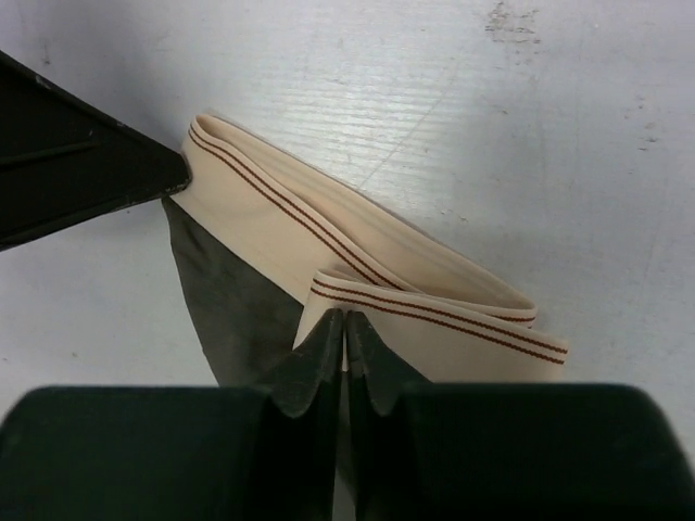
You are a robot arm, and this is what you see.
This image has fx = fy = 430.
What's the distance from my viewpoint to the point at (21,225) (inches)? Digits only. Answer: 5.2
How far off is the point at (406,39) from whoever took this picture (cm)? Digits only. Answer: 14.3
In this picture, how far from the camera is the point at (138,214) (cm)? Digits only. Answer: 18.8
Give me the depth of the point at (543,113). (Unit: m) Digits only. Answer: 0.139
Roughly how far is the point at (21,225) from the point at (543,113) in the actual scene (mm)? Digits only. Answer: 171
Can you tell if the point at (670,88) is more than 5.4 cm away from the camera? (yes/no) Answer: Yes.
